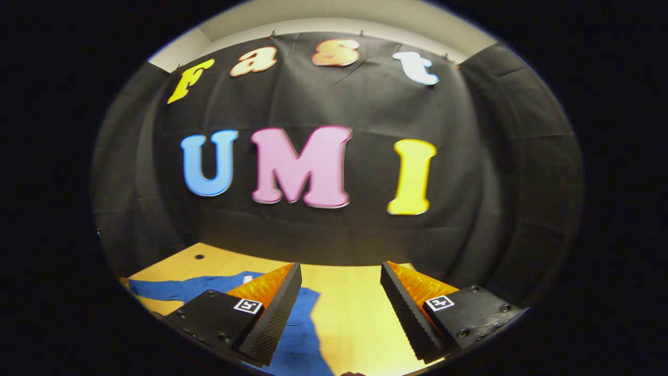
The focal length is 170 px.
Can you measure the surface at (424, 265) to the surface at (427, 225)? A rough figure will do. -> ~25 centimetres
how far away is the surface at (219, 120) from the surface at (377, 169)
A rough figure will do. -> ~70 centimetres
Distance from the surface at (422, 224) to the surface at (221, 137)? A rough figure will do. -> ~93 centimetres
How far into the scene is the surface at (221, 137), counting from the camera? A rough figure will do. -> ~54 centimetres
